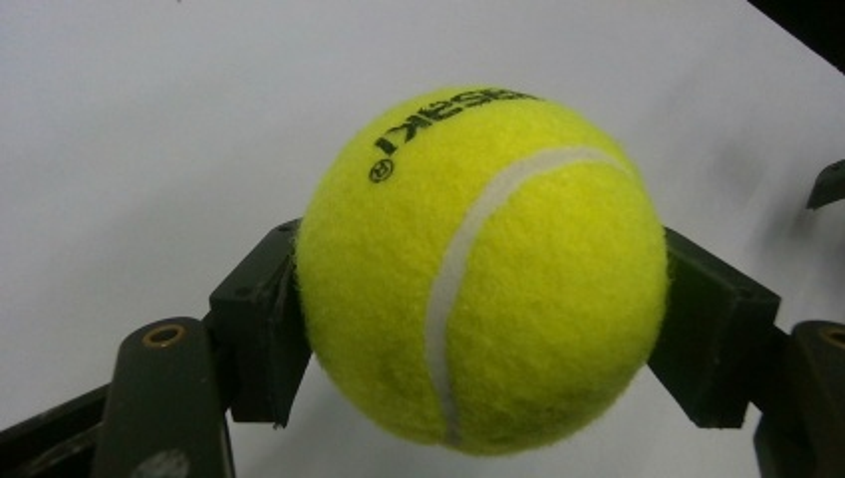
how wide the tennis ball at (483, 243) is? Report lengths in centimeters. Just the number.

5.9

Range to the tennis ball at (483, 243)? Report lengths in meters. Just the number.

0.059

